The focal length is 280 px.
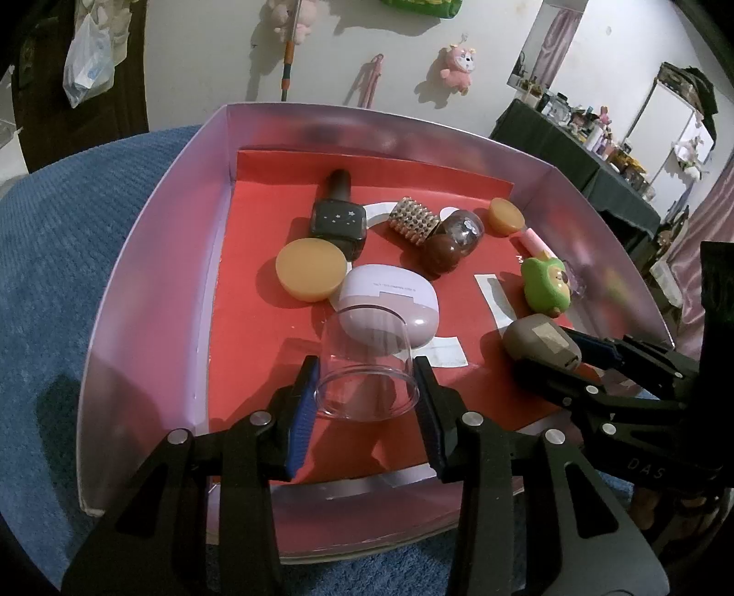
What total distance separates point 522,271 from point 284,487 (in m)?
0.19

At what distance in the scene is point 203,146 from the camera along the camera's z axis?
0.12 meters

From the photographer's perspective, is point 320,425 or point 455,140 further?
point 455,140

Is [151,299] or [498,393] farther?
[498,393]

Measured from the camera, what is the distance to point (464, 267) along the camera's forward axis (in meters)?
0.20

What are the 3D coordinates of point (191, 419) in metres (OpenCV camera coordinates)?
(-0.074, 0.055, 0.097)

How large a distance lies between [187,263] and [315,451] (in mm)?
105

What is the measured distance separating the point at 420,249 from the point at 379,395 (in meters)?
0.11

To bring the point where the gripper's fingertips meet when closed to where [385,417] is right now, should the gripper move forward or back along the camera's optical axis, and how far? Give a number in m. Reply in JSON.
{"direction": "back", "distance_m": 0.020}

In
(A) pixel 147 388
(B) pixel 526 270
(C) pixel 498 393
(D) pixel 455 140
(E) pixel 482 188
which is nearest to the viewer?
(A) pixel 147 388

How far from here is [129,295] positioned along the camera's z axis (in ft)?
0.22

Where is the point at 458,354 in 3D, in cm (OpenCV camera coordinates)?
(5.4, 3.5, 15.2)

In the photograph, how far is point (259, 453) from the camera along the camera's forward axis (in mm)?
64

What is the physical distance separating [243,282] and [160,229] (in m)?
0.06

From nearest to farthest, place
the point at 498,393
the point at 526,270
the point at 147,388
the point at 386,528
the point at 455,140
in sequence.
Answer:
1. the point at 147,388
2. the point at 386,528
3. the point at 498,393
4. the point at 526,270
5. the point at 455,140

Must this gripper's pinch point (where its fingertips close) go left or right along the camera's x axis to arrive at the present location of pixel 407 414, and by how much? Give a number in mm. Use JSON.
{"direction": "right", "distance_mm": 21}

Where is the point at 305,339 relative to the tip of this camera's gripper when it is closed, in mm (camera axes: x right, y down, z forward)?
(-29, -12, 6)

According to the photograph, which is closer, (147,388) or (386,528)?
(147,388)

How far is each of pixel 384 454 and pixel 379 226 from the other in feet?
0.49

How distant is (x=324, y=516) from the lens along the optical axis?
0.295 ft

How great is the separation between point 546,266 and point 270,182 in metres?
0.21

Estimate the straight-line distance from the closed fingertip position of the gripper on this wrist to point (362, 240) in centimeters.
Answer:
7.1

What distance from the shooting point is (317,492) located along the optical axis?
0.313 feet

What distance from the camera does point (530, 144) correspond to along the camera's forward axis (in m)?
1.08

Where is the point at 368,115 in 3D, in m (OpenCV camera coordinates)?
(0.003, -0.128, 0.176)

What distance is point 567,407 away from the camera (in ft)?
0.34

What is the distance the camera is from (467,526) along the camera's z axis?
41 mm
